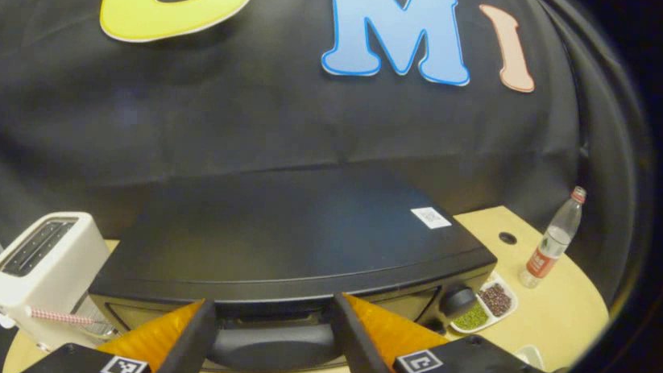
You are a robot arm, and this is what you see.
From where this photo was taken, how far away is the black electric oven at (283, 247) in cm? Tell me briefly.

About 19.5 cm.

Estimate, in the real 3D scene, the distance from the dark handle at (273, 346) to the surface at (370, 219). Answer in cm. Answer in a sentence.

That's roughly 15.4 cm.

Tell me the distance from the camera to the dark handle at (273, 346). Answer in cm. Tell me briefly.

Roughly 12.3 cm from the viewpoint.

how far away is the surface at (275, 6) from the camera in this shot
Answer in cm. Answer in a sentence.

Its depth is about 33.4 cm.

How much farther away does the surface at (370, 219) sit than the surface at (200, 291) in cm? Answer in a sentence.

I'd say 10.2 cm.

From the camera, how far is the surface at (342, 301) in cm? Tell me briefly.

13.9 cm, roughly.

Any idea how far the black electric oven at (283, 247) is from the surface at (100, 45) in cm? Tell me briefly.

Roughly 50.0 cm.

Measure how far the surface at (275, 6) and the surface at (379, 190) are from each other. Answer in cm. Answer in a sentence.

That's roughly 38.0 cm.

